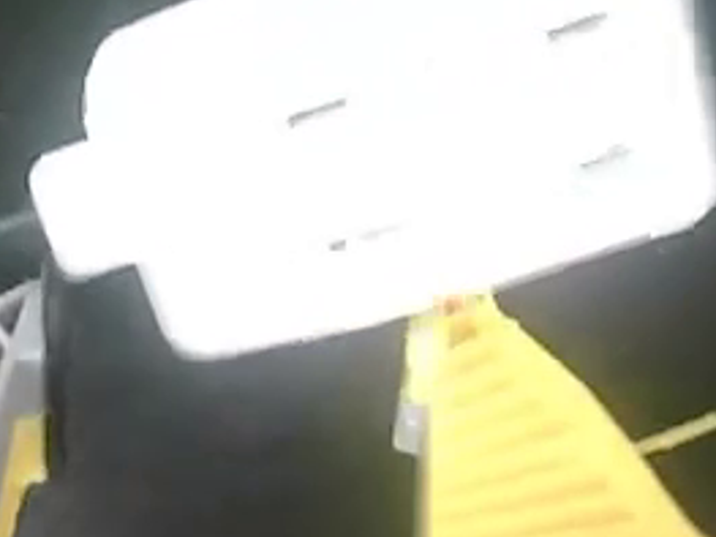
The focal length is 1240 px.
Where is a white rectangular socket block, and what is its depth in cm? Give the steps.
Location: (407, 124)
Edge pixels: (48, 235), (696, 26)
Size in the image = √((696 - 48)² + (235 - 26)²) = 681 px
Real size ≈ 5.8 cm
Distance = focal length × real size / size in the image = 1240 × 5.8 / 681 = 10.6 cm
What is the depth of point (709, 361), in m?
0.133
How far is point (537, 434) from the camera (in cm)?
10.2
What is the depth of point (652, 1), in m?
0.099
